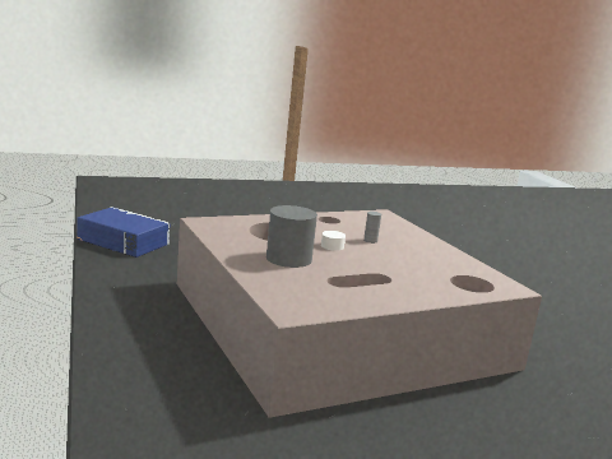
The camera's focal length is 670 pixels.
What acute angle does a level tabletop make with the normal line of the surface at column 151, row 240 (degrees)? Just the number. 0
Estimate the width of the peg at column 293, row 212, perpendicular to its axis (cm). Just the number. 3.2
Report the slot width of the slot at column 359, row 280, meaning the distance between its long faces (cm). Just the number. 1.8
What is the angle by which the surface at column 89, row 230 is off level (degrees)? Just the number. 90
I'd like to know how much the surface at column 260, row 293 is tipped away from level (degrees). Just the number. 0
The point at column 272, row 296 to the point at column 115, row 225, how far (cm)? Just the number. 24.8
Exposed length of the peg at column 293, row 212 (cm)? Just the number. 3.3
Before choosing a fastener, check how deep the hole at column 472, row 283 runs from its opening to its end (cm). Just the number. 0.9
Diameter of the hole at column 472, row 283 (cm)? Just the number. 2.9
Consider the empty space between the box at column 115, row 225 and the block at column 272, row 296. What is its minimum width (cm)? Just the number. 6.4
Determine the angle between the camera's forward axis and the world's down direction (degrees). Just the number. 72
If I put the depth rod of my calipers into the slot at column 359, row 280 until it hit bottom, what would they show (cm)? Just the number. 0.8
